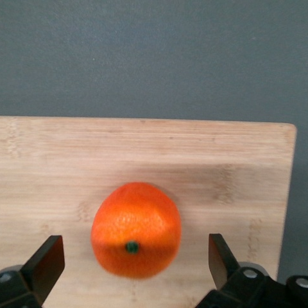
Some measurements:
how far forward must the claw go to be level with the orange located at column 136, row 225 about 7 mm
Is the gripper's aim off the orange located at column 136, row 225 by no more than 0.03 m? yes
